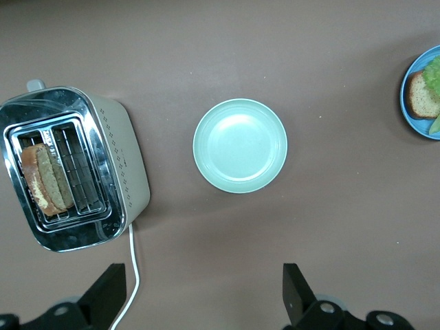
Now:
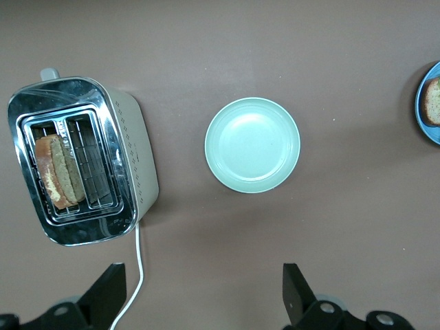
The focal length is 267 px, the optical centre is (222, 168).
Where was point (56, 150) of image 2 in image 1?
[43, 159]
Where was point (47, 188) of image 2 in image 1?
[35, 196]
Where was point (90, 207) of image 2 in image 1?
[79, 213]
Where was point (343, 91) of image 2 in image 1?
[328, 88]
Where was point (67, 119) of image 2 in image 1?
[52, 128]
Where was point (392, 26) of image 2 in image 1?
[373, 22]
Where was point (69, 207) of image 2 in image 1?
[59, 214]
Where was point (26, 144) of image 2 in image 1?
[14, 154]
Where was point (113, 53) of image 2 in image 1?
[99, 61]
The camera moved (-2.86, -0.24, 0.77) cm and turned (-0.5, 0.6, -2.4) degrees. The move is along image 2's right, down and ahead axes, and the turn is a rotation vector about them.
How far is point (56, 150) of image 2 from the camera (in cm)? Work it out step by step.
In image 1: (43, 159)
Lens distortion: small
Without the rotation = (43, 159) rotated by (0.5, -0.6, 2.4) degrees = (39, 149)
Parallax in x = 39 - 56 = -17 px
Pixels from centre = 39 - 222 = -183 px
Depth = (focal length * move right - pixels from centre * move ahead) / parallax = (267 * (-2.86) - (-183) * 0.77) / (-17) = (-763.62 - (-140.91)) / (-17) = -622.71 / (-17) = 36.6 cm
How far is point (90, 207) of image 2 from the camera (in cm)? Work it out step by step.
In image 1: (79, 213)
Lens distortion: small
Without the rotation = (79, 213) rotated by (0.5, -0.6, 2.4) degrees = (74, 205)
Parallax in x = 74 - 90 = -16 px
Pixels from centre = 74 - 222 = -148 px
Depth = (focal length * move right - pixels from centre * move ahead) / parallax = (267 * (-2.86) - (-148) * 0.77) / (-16) = (-763.62 - (-113.96)) / (-16) = -649.66 / (-16) = 40.6 cm
